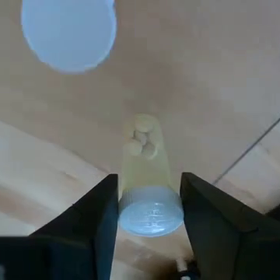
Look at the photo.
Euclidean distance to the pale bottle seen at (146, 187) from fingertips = 0.012 m
